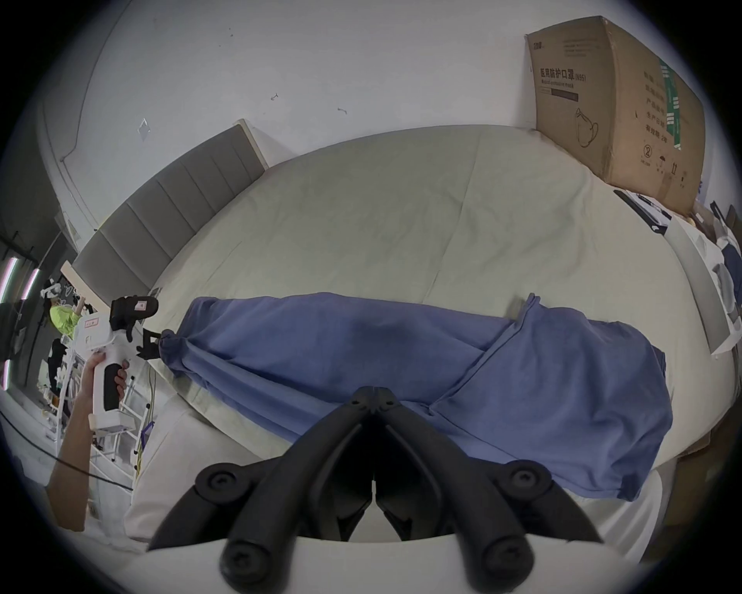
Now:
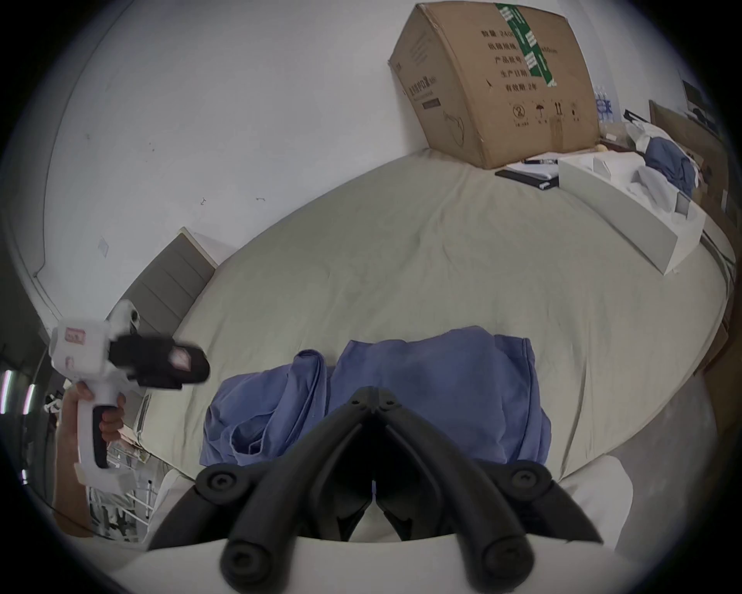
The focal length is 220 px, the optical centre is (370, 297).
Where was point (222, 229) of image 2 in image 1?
[286, 130]
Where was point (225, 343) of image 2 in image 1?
[287, 246]
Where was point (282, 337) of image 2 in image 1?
[399, 259]
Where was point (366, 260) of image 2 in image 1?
[509, 210]
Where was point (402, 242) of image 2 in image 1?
[546, 211]
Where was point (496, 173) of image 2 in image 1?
[615, 191]
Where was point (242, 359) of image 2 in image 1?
[322, 271]
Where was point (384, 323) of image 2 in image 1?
[548, 288]
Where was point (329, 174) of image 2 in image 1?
[426, 111]
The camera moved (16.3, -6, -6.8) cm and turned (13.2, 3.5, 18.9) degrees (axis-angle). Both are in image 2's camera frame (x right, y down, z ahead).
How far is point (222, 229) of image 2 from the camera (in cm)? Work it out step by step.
In image 1: (286, 130)
Lens distortion: too large to triangulate
Estimated depth: about 114.4 cm
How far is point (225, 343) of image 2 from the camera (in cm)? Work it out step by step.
In image 1: (287, 246)
Lens distortion: too large to triangulate
Estimated depth: about 44.3 cm
